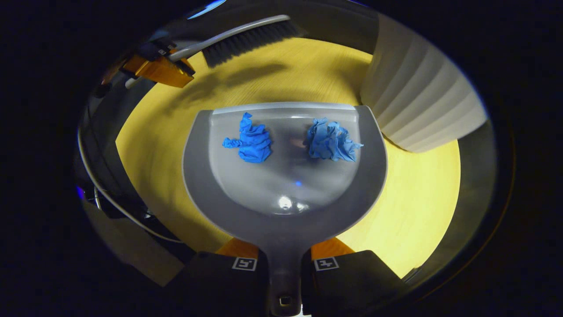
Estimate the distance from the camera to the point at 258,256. Along the camera's viewing axis, the point at 258,256 is 74mm out.
